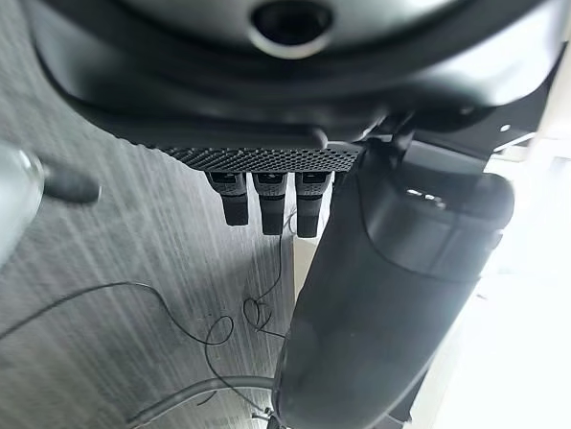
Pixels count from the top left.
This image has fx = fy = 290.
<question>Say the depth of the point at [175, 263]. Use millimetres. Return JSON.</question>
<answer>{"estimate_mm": 826}</answer>
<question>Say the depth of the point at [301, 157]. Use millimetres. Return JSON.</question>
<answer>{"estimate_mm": 86}</answer>
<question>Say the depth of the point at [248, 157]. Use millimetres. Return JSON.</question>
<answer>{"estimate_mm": 86}</answer>
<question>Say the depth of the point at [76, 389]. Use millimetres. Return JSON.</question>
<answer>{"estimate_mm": 684}</answer>
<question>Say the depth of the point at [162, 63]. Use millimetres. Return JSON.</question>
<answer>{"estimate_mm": 48}</answer>
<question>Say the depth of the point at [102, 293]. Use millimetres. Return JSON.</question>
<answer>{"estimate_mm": 674}</answer>
